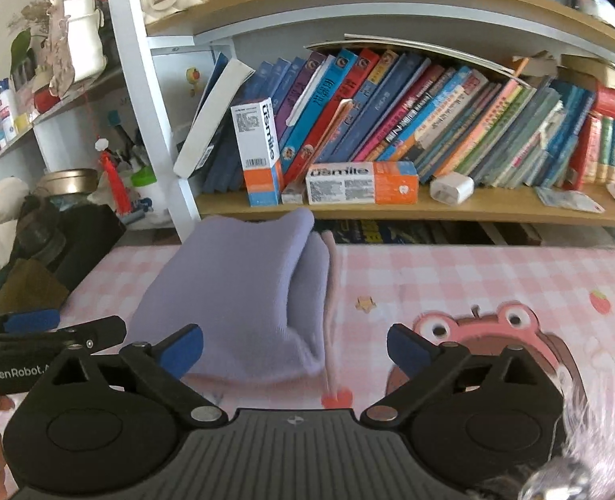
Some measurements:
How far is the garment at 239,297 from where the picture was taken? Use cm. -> About 23.3 cm
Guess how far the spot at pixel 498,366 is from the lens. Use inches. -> About 2.7 in
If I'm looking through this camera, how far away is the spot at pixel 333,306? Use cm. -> About 28.4 cm
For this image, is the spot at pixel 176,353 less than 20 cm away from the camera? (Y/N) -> Y
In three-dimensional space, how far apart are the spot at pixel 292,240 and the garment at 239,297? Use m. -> About 0.080 m
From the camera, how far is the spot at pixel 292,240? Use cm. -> About 28.4 cm
